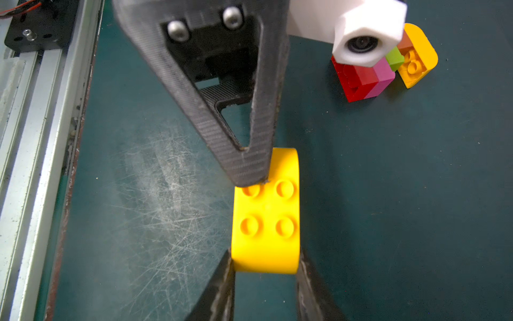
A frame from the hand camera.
Q1. Homework: given the wrist camera view, must the robot's hand move up or down to point directly at the yellow brick at pixel (x=266, y=216)?
A1. Up.

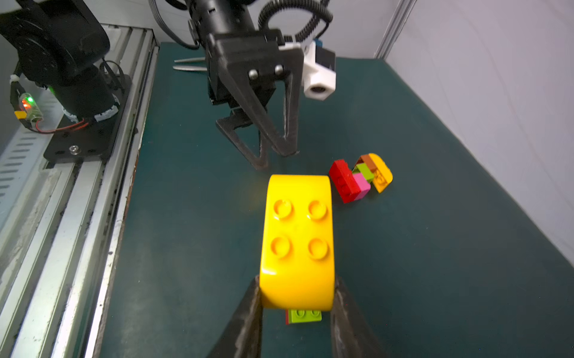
Q2. Homework: given the wrist camera view, must the robot's hand move up or down to point directly at the yellow round-topped lego brick at pixel (x=297, y=241)?
A2. Up.

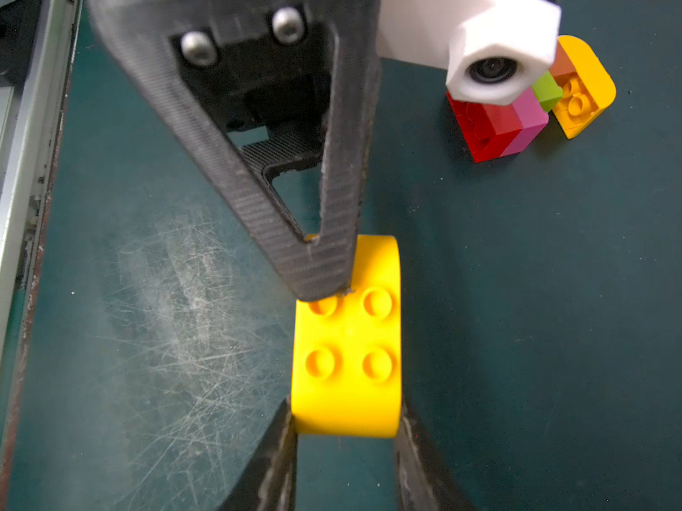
Q3. Homework: given the wrist camera view, must the robot's hand move up or down to point directly at the round-ended yellow brick at pixel (x=347, y=355)?
A3. Up.

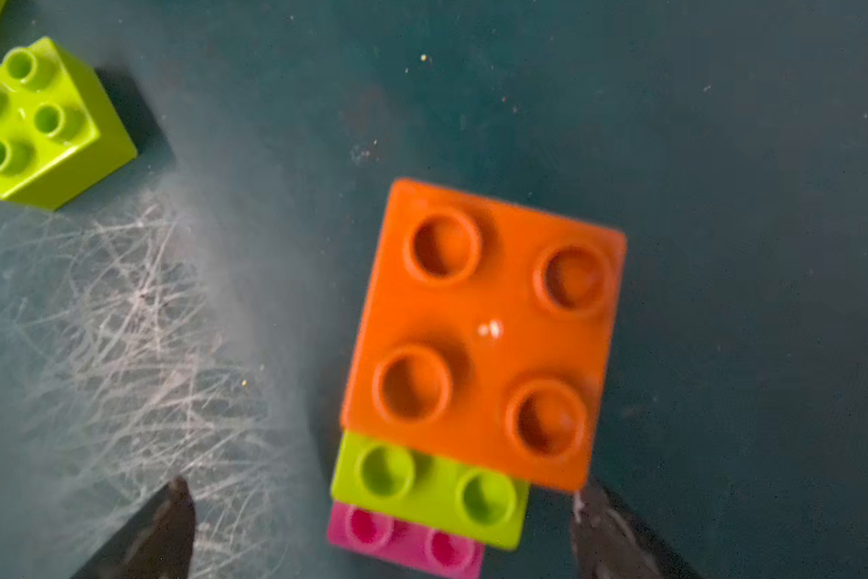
Q4. Homework: given the wrist camera view, must the robot's hand move up or down to point directly at the orange square at pixel (x=486, y=334)?
A4. Up.

